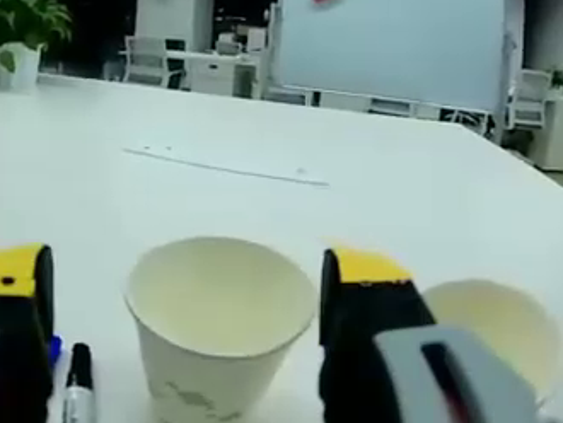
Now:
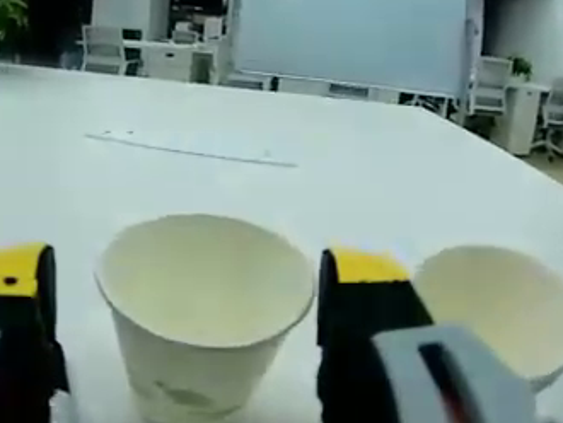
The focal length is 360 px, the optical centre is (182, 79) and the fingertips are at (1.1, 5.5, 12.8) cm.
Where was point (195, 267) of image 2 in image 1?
[213, 287]
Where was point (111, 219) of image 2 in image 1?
[144, 236]
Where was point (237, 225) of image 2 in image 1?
[257, 249]
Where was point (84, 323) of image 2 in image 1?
[113, 331]
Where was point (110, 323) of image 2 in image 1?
[134, 333]
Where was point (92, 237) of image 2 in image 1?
[127, 252]
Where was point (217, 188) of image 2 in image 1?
[250, 207]
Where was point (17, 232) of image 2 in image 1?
[38, 236]
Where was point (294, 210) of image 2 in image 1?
[322, 231]
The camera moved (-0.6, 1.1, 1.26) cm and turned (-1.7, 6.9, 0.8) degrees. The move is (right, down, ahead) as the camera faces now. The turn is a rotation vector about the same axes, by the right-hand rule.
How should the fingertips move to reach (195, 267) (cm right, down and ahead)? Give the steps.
In image 1: (213, 287)
Lens distortion: too large to triangulate
Depth ≈ 11.1 cm
Right of the camera ≈ 0.4 cm
Down from the camera ≈ 6.4 cm
From the fingertips = (right, down, depth) - fingertips = (0.4, 6.4, 11.1) - (1.1, 5.5, 12.8) = (-0.7, 0.9, -1.7) cm
Would the fingertips close on that exact spot? yes
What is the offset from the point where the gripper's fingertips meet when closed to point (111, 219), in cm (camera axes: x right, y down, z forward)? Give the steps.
In image 1: (144, 236)
Lens distortion: too large to triangulate
Depth ≈ 28.3 cm
Right of the camera ≈ -6.0 cm
Down from the camera ≈ 11.8 cm
From the fingertips = (right, down, depth) - fingertips = (-6.0, 11.8, 28.3) - (1.1, 5.5, 12.8) = (-7.1, 6.3, 15.5) cm
Would the fingertips close on that exact spot? no
